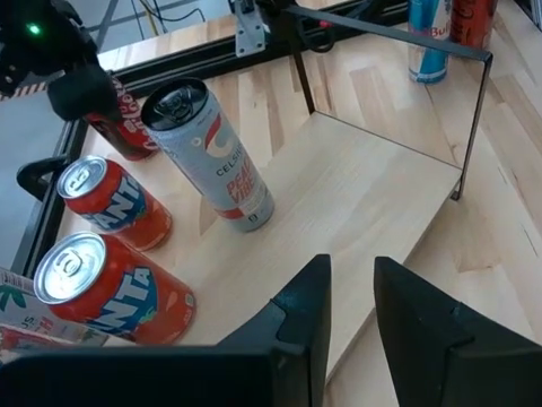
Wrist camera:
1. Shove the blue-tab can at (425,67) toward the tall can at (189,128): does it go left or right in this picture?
Left
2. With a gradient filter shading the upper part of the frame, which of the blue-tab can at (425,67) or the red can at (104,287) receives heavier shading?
The blue-tab can
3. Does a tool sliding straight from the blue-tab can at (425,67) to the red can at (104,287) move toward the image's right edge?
No
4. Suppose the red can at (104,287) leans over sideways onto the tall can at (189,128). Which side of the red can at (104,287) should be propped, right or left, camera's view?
Right
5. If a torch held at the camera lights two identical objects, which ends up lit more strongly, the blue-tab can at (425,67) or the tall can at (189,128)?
The tall can
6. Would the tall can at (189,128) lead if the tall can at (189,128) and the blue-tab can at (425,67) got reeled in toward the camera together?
Yes
